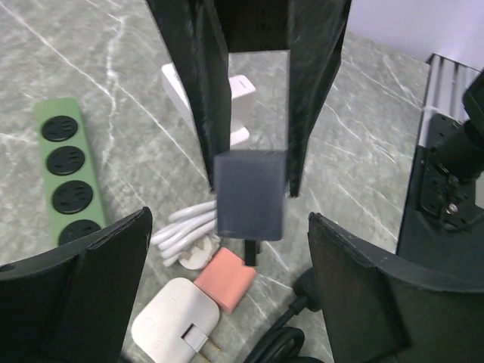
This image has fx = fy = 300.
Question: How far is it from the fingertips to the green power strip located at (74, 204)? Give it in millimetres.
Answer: Around 194 mm

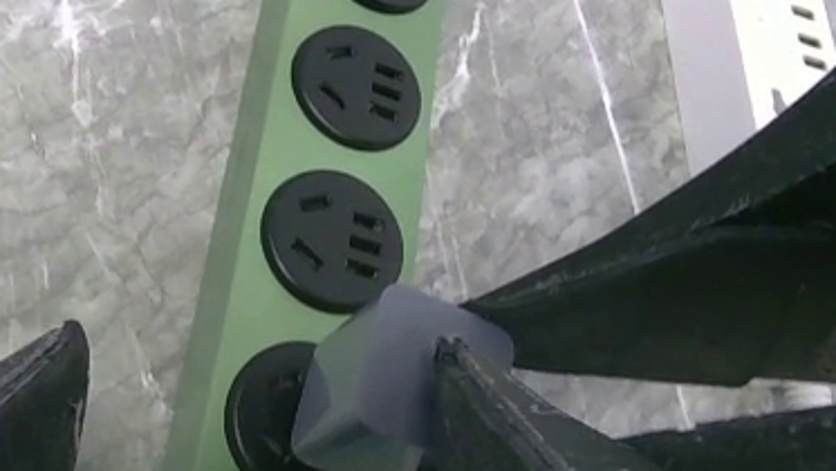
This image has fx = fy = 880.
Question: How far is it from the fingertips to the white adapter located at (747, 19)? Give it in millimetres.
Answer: Around 247 mm

